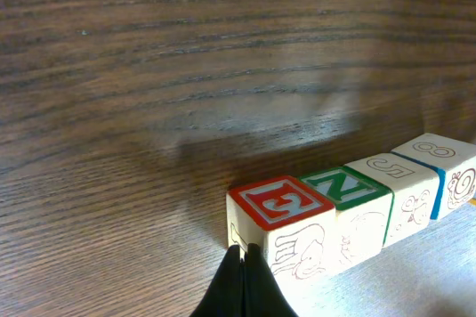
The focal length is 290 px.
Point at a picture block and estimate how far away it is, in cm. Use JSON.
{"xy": [454, 157], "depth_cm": 13.7}
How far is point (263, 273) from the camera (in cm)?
7.3
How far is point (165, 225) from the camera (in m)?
0.105
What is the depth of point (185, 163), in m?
0.101
